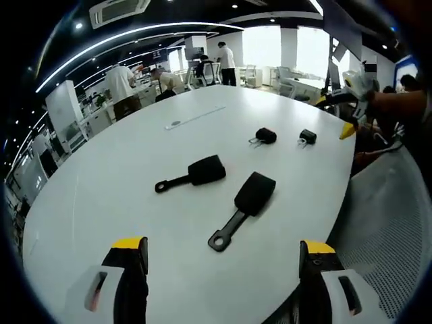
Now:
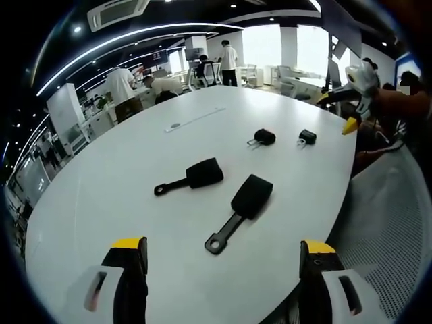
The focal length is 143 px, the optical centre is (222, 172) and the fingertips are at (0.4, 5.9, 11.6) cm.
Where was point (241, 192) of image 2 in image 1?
[244, 189]
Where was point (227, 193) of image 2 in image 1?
[230, 190]
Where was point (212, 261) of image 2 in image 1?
[215, 259]
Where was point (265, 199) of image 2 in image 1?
[268, 196]
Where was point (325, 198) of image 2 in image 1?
[325, 196]
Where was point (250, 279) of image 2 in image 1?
[254, 277]
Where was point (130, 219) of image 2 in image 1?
[130, 217]
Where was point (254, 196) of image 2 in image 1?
[256, 193]
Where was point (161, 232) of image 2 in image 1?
[162, 230]
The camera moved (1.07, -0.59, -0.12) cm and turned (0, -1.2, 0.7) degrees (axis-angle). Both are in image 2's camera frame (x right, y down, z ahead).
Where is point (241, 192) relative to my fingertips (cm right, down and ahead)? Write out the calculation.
In image 1: (244, 189)
Lens distortion: small
Corrected for the turn = (244, 189) rotated by (0, 1.2, -0.7) degrees = (247, 189)
Shift in x = 247 - 241 = 6 px, too small to triangulate
Depth by eye ≈ 25.0 cm
Right of the camera ≈ 3.5 cm
Down from the camera ≈ 3.5 cm
Offset = (right, down, depth) - fingertips = (3.5, 3.5, 25.0) - (0.4, 5.9, 11.6) = (3.1, -2.4, 13.4) cm
If I closed now, would that point be between the fingertips? no
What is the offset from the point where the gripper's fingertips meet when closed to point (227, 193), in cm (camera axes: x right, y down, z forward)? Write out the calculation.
In image 1: (230, 190)
Lens distortion: small
Corrected for the turn = (230, 190) rotated by (0, 1.2, -0.7) degrees = (233, 190)
Shift in x = 233 - 227 = 6 px, too small to triangulate
Depth by eye ≈ 28.4 cm
Right of the camera = (x - centre x) * depth / focal length = (227 - 222) * 28.4 / 143 = 1.0 cm
Down from the camera = (y - centre y) * depth / focal length = (193 - 172) * 28.4 / 143 = 4.2 cm
Offset = (right, down, depth) - fingertips = (1.0, 4.2, 28.4) - (0.4, 5.9, 11.6) = (0.6, -1.7, 16.8) cm
If I closed now, would that point be between the fingertips? no
